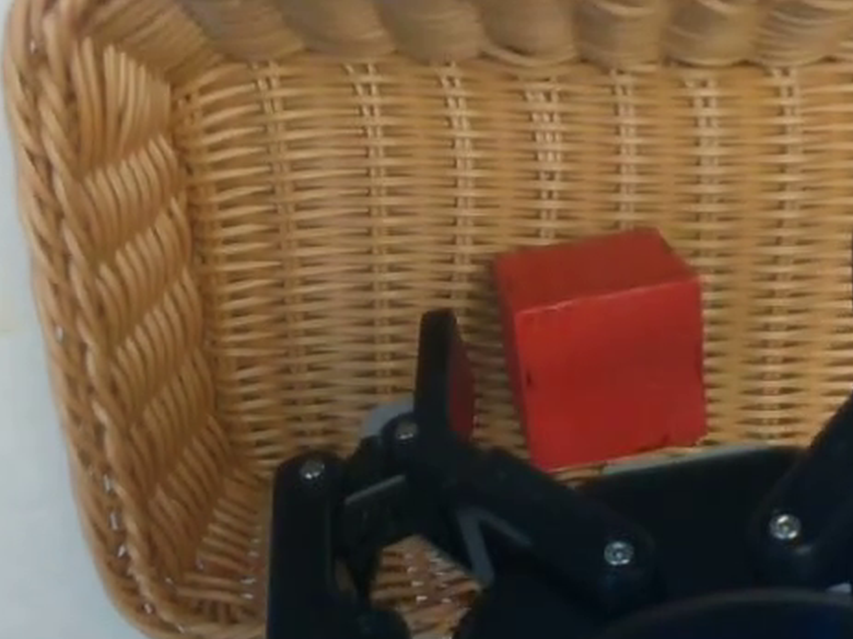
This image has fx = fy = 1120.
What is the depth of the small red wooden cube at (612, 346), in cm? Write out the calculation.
Physical size ≈ 5.2 cm
Endpoints: (509, 365), (701, 330)
Size in pixels = √((701 - 509)² + (365 - 330)²) = 195 px
Depth = focal length × physical size / size in pixels = 1120 × 5.2 / 195 = 29.9 cm
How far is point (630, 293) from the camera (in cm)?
29.2
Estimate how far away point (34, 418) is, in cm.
35.1
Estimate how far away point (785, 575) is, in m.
0.134
